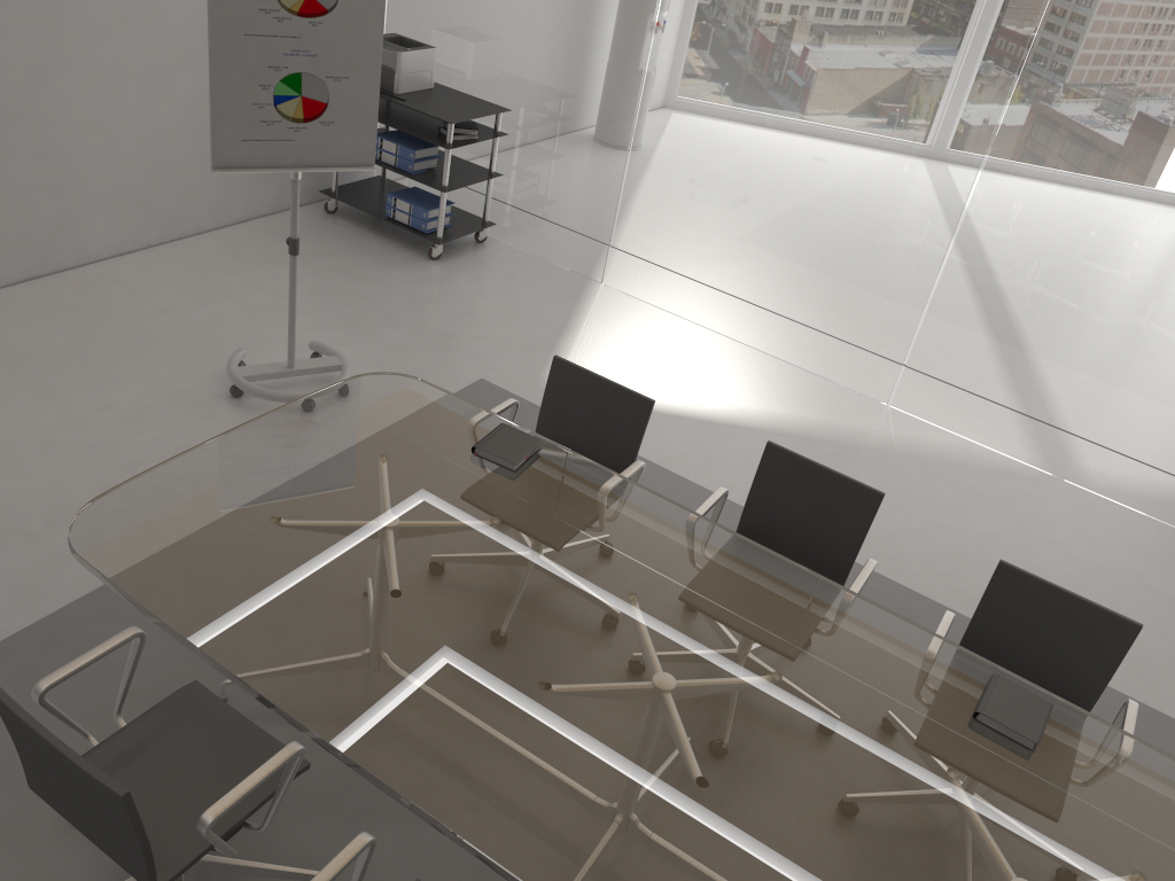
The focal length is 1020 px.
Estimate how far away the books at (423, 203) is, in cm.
620.1
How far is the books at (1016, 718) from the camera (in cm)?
262.7
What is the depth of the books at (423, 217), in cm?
623.9
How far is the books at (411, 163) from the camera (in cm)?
613.4
